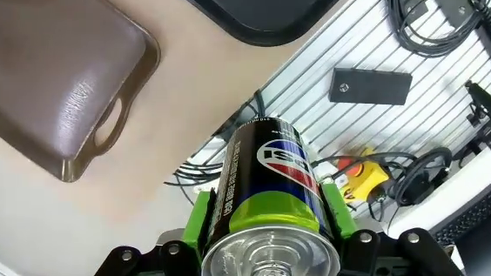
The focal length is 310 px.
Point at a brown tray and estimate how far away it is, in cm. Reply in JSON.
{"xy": [60, 56], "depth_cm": 32.4}
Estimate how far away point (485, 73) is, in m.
0.549
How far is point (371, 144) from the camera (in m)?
0.619
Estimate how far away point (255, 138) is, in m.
0.149
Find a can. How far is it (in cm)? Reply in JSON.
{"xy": [272, 255], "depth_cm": 9.7}
